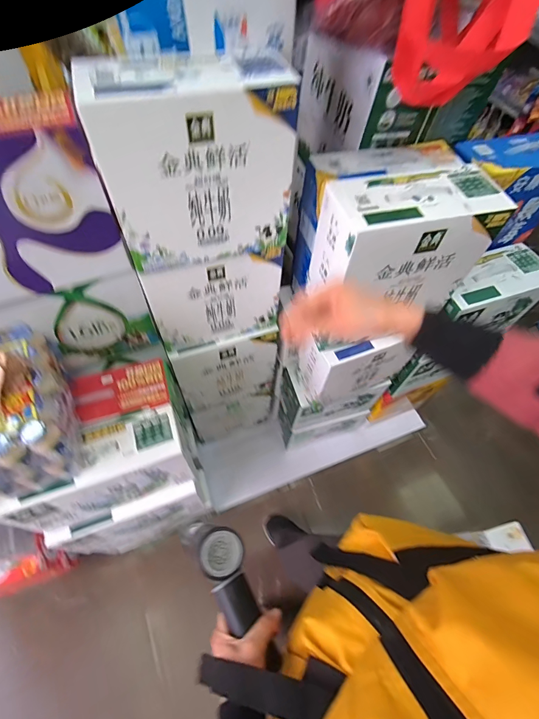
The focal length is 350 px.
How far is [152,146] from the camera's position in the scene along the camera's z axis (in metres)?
0.426

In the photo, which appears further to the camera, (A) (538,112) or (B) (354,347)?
(A) (538,112)

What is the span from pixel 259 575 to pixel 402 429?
0.737 m

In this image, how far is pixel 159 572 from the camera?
3.758ft

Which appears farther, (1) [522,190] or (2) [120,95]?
(1) [522,190]

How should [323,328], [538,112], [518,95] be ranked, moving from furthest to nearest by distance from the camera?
[518,95] → [538,112] → [323,328]

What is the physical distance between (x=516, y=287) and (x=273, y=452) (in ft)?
3.092

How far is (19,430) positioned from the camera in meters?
0.471

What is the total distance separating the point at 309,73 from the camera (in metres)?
0.675

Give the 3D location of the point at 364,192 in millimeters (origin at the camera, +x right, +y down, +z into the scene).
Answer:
(142, -250, 517)

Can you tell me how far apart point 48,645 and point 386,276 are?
4.620 ft

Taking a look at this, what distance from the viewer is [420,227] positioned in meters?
0.498

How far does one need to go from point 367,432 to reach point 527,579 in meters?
1.194

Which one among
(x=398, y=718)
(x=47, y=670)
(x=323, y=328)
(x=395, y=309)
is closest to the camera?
(x=398, y=718)

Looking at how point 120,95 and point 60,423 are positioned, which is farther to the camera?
point 60,423

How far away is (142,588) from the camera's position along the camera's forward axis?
1093 millimetres

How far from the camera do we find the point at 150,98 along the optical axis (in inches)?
15.23

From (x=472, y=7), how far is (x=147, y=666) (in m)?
1.628

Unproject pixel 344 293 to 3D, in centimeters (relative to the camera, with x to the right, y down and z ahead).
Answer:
(8.1, -7.2, 37.6)

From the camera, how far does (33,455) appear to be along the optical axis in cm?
49.0

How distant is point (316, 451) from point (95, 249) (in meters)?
1.087

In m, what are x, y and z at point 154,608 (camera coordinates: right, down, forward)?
(-0.361, 0.781, 1.083)

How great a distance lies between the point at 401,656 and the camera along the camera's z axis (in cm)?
23.1
